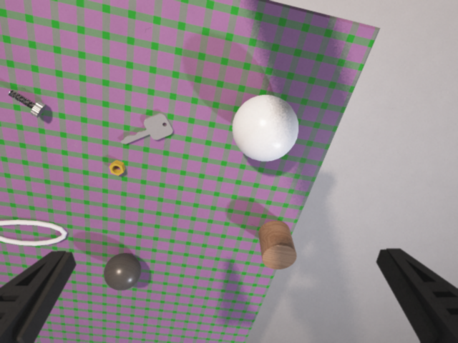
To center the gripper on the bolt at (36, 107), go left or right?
left
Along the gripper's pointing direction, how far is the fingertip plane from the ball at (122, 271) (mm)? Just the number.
167
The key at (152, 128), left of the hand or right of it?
left
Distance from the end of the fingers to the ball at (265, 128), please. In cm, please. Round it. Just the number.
15
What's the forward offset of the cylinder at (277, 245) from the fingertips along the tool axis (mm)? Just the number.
163
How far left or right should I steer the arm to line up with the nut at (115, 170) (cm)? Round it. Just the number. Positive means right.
-11
